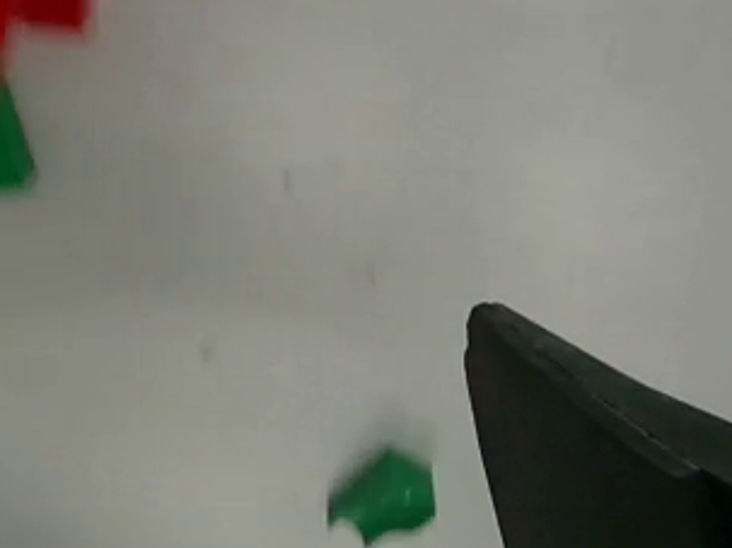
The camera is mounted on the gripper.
> What distance is there between the green brick at 382,491 and the spot at 467,500? Round it.
1 inch
> How far does the spot at 95,544 sit from the spot at 445,63? Round it.
8 inches
> Of the spot at 426,223 and the green brick at 382,491, which is a longer way from the camera?
The green brick at 382,491
> At what distance from the camera does the spot at 95,544 appear? Round it.
13 inches
> What distance is the spot at 363,30 from the camera at? Round it.
9 inches
> Tell me the distance from the viewpoint to the spot at 445,63. Round it.
9 inches
